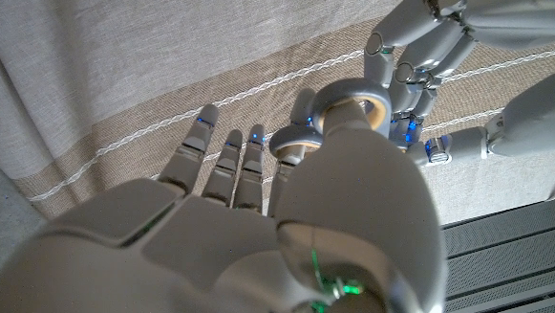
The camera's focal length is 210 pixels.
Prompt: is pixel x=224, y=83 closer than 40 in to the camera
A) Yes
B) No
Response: A) Yes

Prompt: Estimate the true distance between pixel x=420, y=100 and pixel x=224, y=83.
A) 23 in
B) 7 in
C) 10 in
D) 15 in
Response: D) 15 in

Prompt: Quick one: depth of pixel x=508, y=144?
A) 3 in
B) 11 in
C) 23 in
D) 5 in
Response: D) 5 in

